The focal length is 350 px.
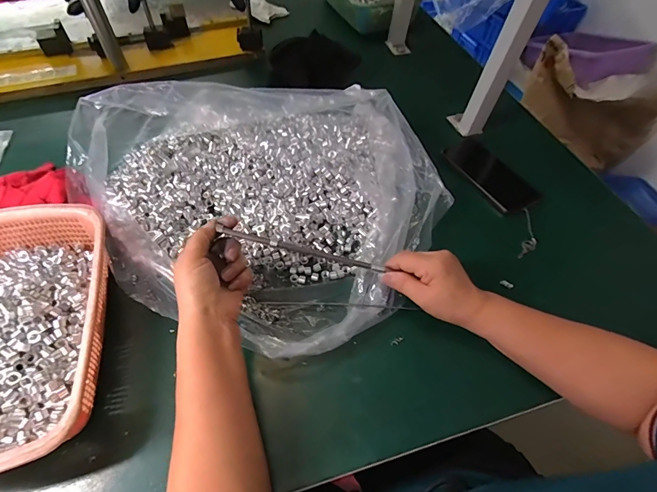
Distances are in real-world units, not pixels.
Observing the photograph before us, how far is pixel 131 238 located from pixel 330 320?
0.293 metres

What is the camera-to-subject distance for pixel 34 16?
2.789 ft

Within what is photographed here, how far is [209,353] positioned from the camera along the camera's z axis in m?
0.324

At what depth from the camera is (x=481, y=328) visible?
0.409 meters

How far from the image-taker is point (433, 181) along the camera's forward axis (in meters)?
0.536

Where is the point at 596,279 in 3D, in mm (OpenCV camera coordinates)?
(401, 51, 560)

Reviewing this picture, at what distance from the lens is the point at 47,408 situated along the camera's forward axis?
13.17 inches

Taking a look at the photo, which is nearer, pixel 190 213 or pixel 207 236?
pixel 207 236

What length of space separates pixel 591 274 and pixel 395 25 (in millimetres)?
615

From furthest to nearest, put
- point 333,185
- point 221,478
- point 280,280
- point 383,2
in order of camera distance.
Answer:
point 383,2, point 333,185, point 280,280, point 221,478

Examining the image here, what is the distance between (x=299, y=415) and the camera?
0.376 m

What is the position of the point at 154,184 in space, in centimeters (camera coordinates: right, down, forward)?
(-26.1, -9.2, 51.8)

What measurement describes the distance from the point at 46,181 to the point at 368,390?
1.694ft

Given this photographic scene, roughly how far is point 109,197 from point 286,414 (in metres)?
0.400

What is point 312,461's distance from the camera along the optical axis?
35.1 centimetres

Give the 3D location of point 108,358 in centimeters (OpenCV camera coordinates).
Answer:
(-25.7, 13.2, 39.2)

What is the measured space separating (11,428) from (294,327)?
301 millimetres

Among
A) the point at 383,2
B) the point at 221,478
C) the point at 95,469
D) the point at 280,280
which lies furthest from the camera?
the point at 383,2

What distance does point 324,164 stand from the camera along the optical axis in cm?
55.4

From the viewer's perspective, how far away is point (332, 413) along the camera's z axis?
0.380m

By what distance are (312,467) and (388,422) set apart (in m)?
0.095

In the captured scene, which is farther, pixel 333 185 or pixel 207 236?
pixel 333 185
